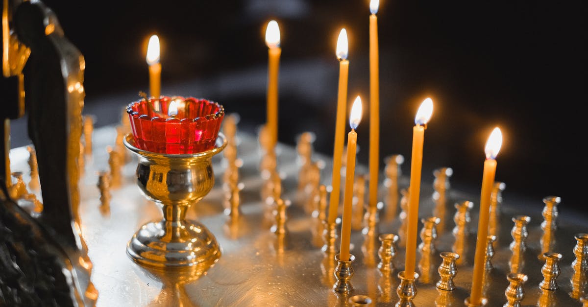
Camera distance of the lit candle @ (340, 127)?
It's roughly 82.9 cm from the lens.

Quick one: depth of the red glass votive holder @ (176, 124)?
About 73.4 cm.

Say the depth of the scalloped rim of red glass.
That's 79.5 cm.

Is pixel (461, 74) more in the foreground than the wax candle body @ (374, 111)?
No

